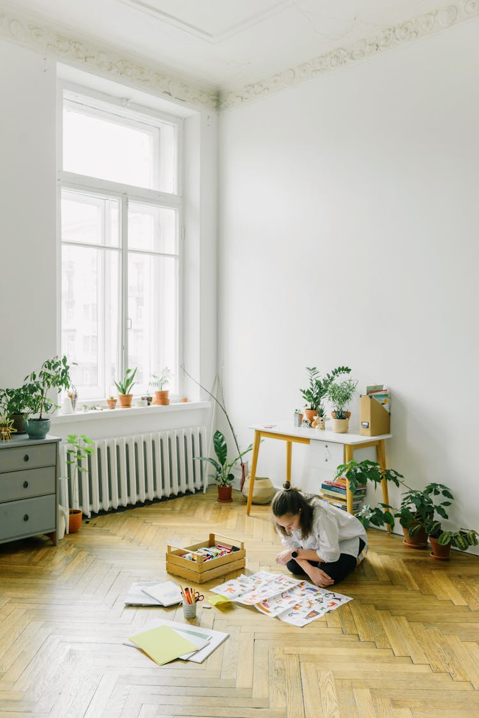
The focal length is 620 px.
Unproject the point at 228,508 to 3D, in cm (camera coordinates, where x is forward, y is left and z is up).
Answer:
(494, 9, -119)

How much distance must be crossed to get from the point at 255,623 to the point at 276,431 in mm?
1716

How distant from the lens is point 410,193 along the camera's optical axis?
420cm

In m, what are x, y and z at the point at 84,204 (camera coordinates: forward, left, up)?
(5.01, 1.25, 1.25)

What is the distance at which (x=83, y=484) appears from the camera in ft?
15.1

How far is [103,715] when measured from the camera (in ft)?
7.32

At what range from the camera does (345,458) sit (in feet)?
13.2

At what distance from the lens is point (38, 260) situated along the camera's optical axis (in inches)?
173

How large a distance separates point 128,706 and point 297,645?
2.64ft

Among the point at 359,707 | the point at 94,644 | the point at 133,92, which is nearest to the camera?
the point at 359,707

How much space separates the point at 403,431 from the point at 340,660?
1.96 metres

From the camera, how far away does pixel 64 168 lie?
4883mm

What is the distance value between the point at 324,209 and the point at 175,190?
154cm

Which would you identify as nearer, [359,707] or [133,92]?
[359,707]

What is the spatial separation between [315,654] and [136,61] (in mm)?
4455

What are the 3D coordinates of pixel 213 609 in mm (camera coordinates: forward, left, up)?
(3090, 129, -1246)

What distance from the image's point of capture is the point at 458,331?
156 inches

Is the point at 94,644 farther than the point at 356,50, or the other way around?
the point at 356,50

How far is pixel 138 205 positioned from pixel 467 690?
4315mm

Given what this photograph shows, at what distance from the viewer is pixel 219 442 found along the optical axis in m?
5.32

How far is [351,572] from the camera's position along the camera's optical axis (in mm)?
3580

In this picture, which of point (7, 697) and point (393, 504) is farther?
point (393, 504)

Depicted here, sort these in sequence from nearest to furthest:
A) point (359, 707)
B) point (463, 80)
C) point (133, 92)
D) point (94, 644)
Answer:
point (359, 707), point (94, 644), point (463, 80), point (133, 92)
